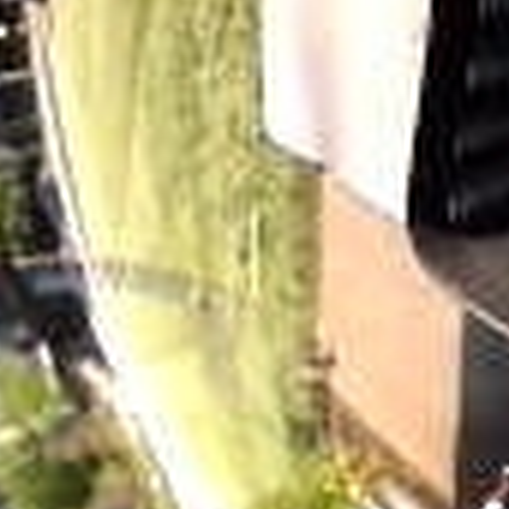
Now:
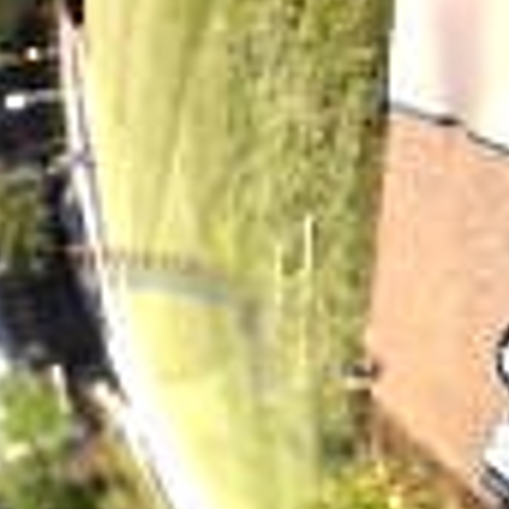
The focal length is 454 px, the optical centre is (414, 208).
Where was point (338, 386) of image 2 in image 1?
[296, 374]
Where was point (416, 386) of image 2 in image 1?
[366, 379]
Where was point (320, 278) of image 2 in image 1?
[270, 271]
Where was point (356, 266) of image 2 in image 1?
[301, 263]
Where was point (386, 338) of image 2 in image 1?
[336, 332]
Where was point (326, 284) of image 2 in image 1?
[276, 278]
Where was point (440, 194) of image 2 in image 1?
hidden
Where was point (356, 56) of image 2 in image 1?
hidden
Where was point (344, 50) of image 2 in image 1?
hidden
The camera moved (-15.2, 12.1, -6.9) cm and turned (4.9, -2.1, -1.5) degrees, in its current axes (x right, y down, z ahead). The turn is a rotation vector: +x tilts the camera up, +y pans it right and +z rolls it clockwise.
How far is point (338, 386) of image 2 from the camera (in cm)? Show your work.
In image 1: (296, 374)
Lens distortion: too large to triangulate
Depth ≈ 232.3 cm
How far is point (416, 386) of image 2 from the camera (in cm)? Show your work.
In image 1: (366, 379)
Lens distortion: too large to triangulate
Depth ≈ 180.9 cm
